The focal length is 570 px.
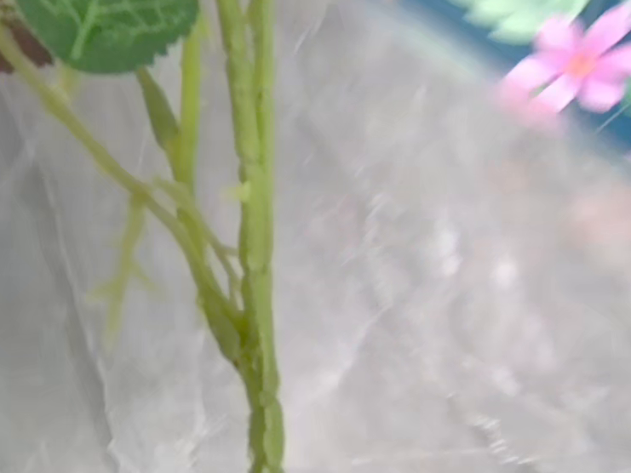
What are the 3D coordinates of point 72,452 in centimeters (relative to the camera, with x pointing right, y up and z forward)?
(-7.2, -6.0, 15.8)

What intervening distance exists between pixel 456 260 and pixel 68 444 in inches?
6.54

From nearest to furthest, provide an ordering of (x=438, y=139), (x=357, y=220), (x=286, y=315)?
(x=286, y=315) < (x=357, y=220) < (x=438, y=139)

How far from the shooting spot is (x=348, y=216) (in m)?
0.228

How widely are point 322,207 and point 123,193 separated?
0.075 meters

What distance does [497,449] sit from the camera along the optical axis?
22.8 centimetres

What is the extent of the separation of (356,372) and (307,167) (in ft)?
0.250

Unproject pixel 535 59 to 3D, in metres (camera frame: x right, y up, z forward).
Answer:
(0.106, 0.078, 0.299)

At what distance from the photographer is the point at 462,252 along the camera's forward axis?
0.250 m

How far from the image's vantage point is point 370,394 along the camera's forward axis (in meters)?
0.208

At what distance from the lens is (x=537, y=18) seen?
0.283m

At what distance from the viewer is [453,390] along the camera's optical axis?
227 mm

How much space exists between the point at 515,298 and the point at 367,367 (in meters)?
0.085

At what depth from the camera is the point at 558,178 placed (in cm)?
29.4

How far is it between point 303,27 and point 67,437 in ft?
0.573

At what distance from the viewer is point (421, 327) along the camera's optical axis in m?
0.228

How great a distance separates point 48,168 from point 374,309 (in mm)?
123

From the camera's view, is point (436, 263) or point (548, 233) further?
point (548, 233)

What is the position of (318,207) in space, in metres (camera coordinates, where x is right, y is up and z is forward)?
(0.000, 0.009, 0.223)

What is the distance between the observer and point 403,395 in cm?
21.5

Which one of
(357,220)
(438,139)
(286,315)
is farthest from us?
(438,139)

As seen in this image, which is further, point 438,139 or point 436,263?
point 438,139

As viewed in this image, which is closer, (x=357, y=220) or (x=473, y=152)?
(x=357, y=220)
